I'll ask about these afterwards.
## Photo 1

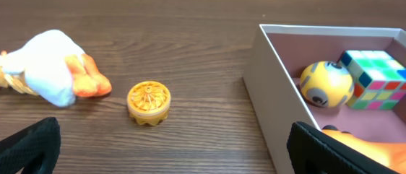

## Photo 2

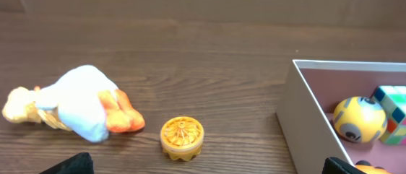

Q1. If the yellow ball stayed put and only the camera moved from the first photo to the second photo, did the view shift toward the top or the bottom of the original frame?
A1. the top

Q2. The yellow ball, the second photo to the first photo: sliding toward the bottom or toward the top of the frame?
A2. toward the top

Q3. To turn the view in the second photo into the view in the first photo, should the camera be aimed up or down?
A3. down

